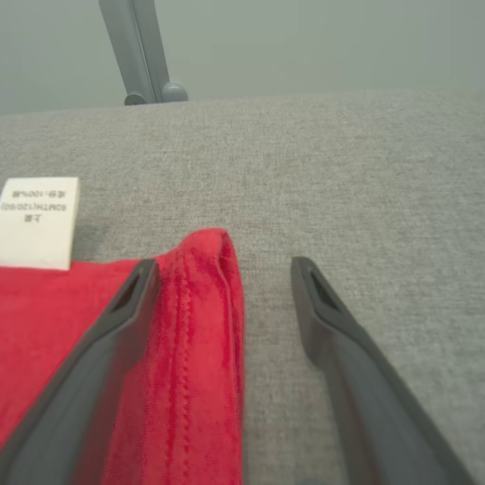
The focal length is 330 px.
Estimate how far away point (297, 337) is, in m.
0.10
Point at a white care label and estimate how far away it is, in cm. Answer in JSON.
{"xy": [34, 222], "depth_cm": 11.3}
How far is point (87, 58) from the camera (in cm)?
48.2
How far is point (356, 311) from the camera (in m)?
0.10
